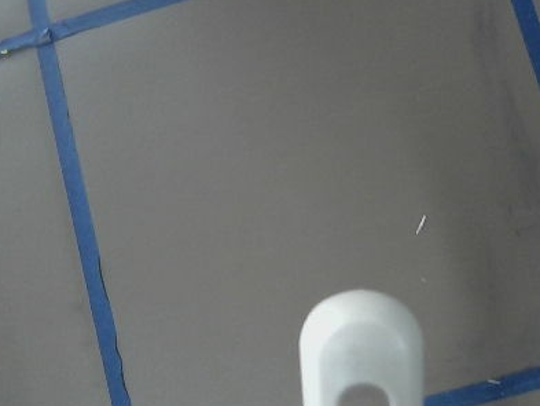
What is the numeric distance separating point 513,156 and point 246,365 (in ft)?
0.541

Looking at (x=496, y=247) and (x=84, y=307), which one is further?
(x=84, y=307)

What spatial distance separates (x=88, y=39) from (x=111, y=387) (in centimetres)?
18.3

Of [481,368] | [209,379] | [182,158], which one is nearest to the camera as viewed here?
[481,368]

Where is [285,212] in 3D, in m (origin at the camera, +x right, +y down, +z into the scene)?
(0.008, 0.005, 0.319)

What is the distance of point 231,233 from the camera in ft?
1.055

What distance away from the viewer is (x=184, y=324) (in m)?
0.317

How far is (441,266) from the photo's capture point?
11.87 inches

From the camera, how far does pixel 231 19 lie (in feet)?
1.124

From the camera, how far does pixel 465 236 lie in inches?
11.89

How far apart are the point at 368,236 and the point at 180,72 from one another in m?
0.130

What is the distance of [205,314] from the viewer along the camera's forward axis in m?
0.316

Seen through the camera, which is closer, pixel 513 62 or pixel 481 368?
pixel 481 368

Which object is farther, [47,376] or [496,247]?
[47,376]

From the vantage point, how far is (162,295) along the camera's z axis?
322 millimetres

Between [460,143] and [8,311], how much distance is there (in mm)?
244

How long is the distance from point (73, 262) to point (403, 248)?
16.7cm

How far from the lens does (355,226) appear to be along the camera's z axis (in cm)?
31.2

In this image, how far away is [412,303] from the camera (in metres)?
0.300

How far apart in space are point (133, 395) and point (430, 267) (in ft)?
0.522

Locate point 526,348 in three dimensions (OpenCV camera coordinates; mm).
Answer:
(120, 68, 288)

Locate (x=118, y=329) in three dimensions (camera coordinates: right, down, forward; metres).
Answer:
(-0.076, 0.064, 0.322)

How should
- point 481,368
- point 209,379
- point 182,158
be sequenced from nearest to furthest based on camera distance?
point 481,368, point 209,379, point 182,158
